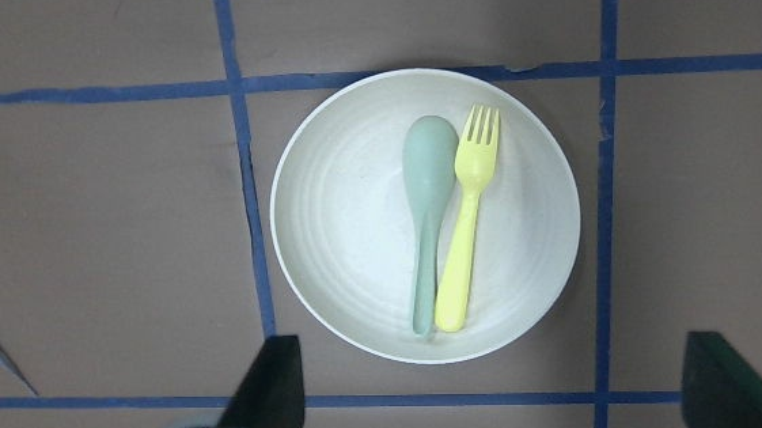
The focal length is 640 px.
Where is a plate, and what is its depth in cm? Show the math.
Position in the image: (342, 224)
Edges: (270, 216), (579, 216)
Size in the image = 579 - 270 = 309 px
Real size ~ 19.8 cm
Distance = focal length * real size / size in the image = 640 * 19.8 / 309 = 41.0 cm
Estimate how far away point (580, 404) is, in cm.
46.9
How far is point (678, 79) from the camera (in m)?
0.401
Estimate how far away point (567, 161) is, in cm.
39.3
